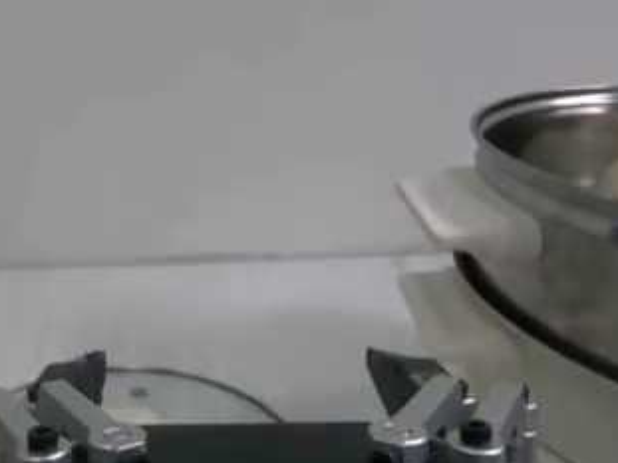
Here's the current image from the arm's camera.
does the surface at (x=310, y=118) sit further than 400 millimeters away from the lens
Return a boolean.
=> true
does the surface at (x=396, y=72) sit further than 270 millimeters away from the lens
Return a boolean.
=> true
does the surface at (x=54, y=275) sit further than 400 millimeters away from the lens
Return a boolean.
=> true
does the surface at (x=305, y=207) sit further than 400 millimeters away from the lens
Return a boolean.
=> true
does the surface at (x=283, y=412) sit further than 320 millimeters away from the lens
Return a boolean.
=> true
does the surface at (x=132, y=155) sit further than 400 millimeters away from the lens
Return a boolean.
=> true
Quick one: depth of the surface at (x=303, y=74)? Tell me briefly.
=> Seen from the camera, the surface at (x=303, y=74) lies at a depth of 645 millimeters.
